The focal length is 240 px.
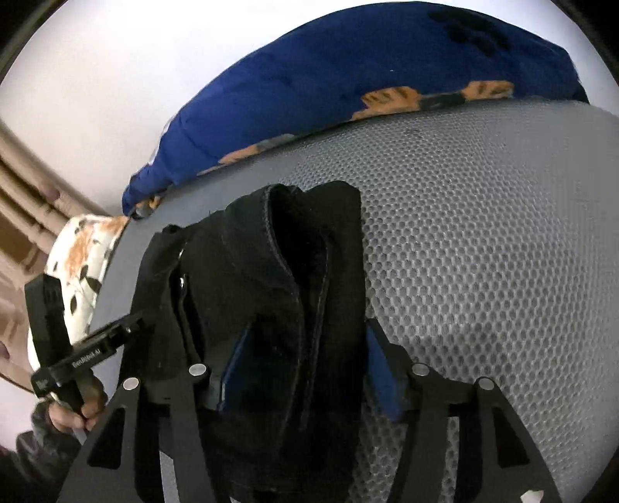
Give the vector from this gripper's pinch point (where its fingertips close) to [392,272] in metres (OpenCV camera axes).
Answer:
(0.048, -0.030, 0.001)

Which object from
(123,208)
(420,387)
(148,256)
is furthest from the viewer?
(123,208)

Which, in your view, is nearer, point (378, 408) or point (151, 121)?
point (378, 408)

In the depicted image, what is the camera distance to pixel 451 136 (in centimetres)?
15.1

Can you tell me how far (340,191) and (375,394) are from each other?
12.0 centimetres

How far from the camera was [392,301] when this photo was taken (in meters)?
0.122

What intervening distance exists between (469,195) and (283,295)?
13.2cm

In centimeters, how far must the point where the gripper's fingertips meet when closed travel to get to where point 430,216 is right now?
10.1

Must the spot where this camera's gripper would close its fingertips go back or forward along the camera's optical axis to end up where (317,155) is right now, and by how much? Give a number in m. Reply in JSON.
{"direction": "forward", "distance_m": 0.089}

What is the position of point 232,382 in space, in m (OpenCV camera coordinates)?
(-0.027, 0.045, 0.076)

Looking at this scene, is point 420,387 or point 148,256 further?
point 148,256

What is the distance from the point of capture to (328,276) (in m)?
0.115

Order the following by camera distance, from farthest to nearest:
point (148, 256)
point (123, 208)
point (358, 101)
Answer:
point (123, 208), point (148, 256), point (358, 101)

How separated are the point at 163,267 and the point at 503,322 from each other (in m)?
0.272

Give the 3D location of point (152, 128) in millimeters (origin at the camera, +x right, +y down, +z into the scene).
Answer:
(-322, -276, 363)

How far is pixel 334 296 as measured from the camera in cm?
11.3

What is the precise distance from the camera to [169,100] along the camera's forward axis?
11.91 inches

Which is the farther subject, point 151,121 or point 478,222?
point 151,121

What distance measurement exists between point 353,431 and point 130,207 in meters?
0.583

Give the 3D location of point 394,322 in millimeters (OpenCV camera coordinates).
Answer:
(46, 33, 117)

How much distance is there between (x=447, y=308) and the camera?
0.105m

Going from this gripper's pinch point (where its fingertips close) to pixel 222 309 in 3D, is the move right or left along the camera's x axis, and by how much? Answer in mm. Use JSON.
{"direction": "left", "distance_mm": 49}

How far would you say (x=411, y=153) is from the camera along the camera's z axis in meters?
0.163

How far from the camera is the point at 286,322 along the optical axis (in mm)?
109

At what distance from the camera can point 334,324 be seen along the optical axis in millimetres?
107

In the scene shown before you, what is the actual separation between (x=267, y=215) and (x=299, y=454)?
0.108 meters

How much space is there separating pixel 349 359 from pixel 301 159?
0.196 meters
